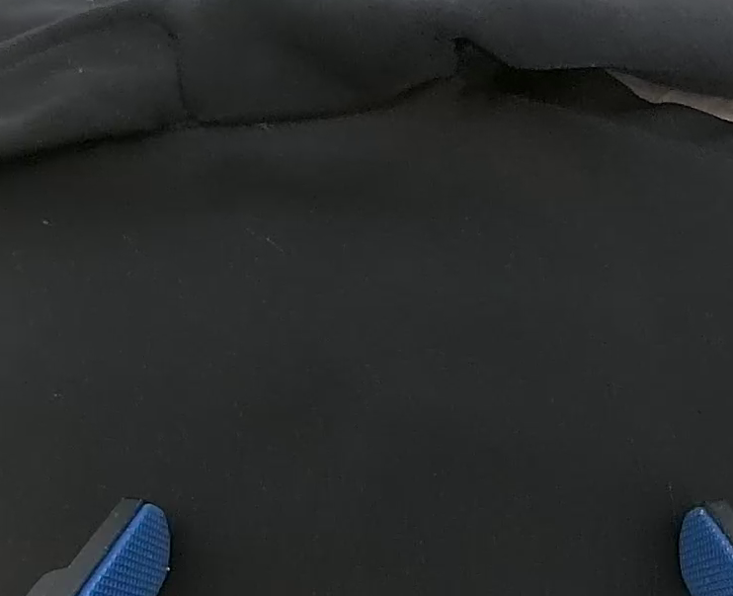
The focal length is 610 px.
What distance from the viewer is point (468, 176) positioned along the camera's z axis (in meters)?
0.129

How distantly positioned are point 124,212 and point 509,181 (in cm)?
8.9

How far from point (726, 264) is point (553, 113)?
0.174 ft

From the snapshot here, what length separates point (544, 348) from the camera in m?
0.114

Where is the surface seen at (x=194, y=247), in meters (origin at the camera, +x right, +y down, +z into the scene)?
(-0.038, -0.011, 0.131)

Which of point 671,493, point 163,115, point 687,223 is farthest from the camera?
point 163,115

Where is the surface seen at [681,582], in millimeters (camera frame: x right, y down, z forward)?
(57, 52, 92)

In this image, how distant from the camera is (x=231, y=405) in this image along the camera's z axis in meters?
0.117

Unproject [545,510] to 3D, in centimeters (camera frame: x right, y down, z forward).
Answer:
(3.2, 3.8, 10.2)

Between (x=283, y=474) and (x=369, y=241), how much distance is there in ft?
0.164

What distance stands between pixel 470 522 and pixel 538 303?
4.4cm

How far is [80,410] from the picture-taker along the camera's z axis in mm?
121

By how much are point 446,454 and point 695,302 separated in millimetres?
61

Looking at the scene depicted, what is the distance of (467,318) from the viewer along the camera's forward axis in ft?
0.386

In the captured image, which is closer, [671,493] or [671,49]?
[671,493]

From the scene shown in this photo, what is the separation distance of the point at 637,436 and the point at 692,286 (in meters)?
0.035

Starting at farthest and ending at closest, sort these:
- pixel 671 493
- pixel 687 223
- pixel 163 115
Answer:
1. pixel 163 115
2. pixel 687 223
3. pixel 671 493

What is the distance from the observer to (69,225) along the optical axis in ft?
0.453

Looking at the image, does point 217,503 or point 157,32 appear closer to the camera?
point 217,503

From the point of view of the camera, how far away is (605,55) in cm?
13.0

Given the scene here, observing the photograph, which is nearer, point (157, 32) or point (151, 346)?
point (151, 346)

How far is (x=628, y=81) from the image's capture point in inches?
5.53

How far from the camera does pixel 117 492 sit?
0.369 ft
